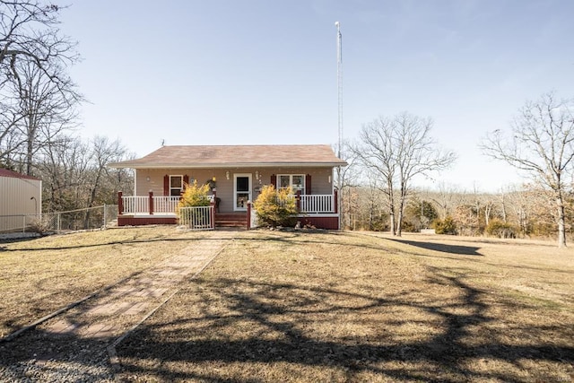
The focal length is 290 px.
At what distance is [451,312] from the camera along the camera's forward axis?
4.34m

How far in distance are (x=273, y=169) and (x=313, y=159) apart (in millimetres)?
2126

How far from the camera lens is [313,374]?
2889 millimetres

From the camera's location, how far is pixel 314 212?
13.5 m

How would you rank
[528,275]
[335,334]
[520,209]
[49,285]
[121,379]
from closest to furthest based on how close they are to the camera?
[121,379], [335,334], [49,285], [528,275], [520,209]

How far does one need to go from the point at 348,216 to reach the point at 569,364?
32164 mm

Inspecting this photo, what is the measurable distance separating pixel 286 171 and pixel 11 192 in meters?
14.8

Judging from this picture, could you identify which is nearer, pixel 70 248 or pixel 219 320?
pixel 219 320

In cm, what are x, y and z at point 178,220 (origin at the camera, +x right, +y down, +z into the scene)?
(-478, 127, 1266)

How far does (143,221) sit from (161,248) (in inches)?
235

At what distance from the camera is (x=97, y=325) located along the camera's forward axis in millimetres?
3975

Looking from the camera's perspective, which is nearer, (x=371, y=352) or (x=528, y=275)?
(x=371, y=352)

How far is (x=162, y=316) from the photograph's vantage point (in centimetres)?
418

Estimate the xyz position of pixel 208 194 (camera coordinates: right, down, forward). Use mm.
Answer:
(-4133, 142, 15070)

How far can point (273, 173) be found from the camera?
49.1 feet

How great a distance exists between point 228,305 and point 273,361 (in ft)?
5.32

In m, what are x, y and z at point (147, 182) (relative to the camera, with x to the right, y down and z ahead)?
(-7.51, -0.48, 15.41)

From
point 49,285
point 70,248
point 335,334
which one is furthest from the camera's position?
point 70,248

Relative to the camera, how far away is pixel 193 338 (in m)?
3.57

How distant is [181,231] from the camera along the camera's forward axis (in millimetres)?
11555

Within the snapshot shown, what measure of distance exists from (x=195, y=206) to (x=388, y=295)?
29.3 ft

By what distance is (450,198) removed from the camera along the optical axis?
4622cm

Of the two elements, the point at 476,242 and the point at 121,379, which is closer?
the point at 121,379
